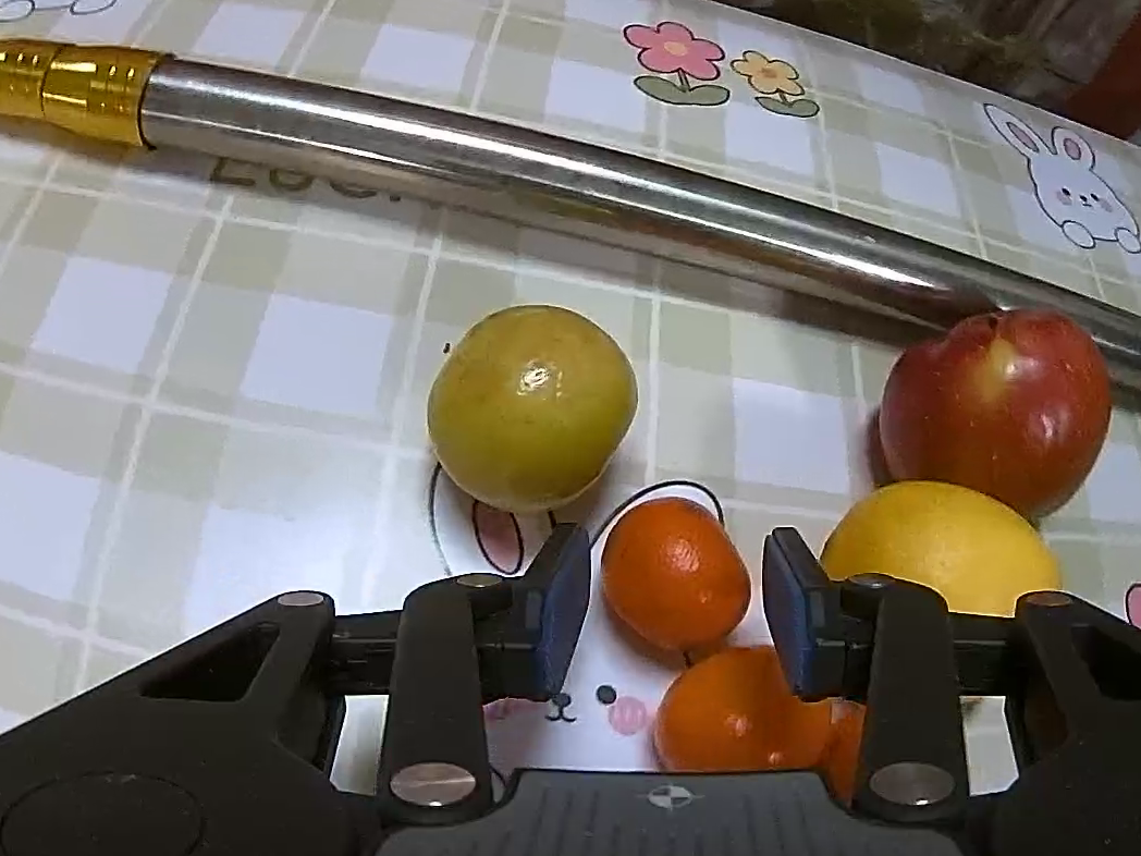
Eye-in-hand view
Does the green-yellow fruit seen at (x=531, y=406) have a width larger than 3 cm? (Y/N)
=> Y.
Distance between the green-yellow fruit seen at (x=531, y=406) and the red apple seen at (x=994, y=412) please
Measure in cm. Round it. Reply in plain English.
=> The straight-line distance between the green-yellow fruit seen at (x=531, y=406) and the red apple seen at (x=994, y=412) is 11 cm.
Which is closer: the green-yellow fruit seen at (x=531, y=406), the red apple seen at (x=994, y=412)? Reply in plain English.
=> In the depth comparison of the green-yellow fruit seen at (x=531, y=406) and the red apple seen at (x=994, y=412), the closer one is the green-yellow fruit.
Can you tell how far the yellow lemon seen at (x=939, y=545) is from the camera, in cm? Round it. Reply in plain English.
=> The yellow lemon seen at (x=939, y=545) lies at roughly 16 cm from the camera.
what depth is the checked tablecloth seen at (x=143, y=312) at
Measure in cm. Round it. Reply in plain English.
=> The z-distance from the camera to the checked tablecloth seen at (x=143, y=312) is 18 cm.
